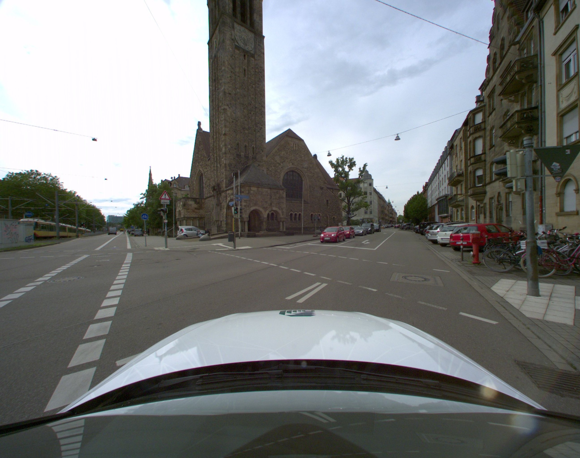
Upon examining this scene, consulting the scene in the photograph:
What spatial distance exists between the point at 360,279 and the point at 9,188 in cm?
10296

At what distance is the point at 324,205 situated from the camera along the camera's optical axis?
4697 cm

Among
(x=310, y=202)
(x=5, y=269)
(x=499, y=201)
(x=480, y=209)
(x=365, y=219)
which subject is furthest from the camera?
(x=365, y=219)

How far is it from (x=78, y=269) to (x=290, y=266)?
8.02m

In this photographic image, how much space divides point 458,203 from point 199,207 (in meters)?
42.6

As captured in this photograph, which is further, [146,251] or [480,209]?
[480,209]

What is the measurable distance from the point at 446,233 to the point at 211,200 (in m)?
33.4

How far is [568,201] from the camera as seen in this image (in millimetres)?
12484

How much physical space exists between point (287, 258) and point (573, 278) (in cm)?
887

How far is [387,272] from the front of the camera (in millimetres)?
6882

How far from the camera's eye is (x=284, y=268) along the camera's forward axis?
791 cm

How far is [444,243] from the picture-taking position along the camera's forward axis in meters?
14.6

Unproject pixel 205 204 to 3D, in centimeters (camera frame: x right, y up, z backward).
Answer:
(-1606, 415, -3941)

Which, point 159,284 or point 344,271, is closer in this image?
point 159,284

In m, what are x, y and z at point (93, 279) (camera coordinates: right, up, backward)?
(-5.94, -1.51, -6.44)

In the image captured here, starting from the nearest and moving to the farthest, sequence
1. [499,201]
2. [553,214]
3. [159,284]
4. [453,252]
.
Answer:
1. [159,284]
2. [453,252]
3. [553,214]
4. [499,201]

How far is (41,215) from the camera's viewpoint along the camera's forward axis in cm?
7471

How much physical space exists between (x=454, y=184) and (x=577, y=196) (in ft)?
92.3

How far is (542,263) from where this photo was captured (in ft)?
18.9

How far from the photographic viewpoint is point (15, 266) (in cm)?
910

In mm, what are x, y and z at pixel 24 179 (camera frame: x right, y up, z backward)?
(-81047, 14416, -65280)

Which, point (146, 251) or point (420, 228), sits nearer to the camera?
point (146, 251)

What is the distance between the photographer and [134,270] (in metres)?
7.74
